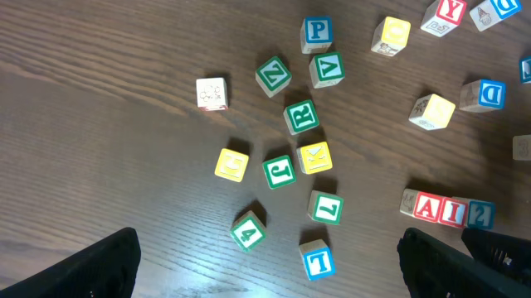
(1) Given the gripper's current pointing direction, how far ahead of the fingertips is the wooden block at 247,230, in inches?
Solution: About 5.9 inches, forward only.
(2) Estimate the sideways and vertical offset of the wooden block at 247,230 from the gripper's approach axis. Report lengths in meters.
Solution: The in-plane displacement from the gripper axis to the wooden block at 247,230 amounts to 0.020 meters to the left and 0.132 meters down.
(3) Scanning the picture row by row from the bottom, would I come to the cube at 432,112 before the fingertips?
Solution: No.
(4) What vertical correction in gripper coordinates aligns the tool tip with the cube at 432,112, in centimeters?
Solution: In the end effector's frame, the vertical correction needed to align with the cube at 432,112 is 2.2 centimeters down.
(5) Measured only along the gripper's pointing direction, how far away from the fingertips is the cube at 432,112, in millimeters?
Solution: About 216 millimeters, forward only.
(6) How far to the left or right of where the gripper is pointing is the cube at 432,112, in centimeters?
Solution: 18.5 centimeters to the right to line up with the cube at 432,112.
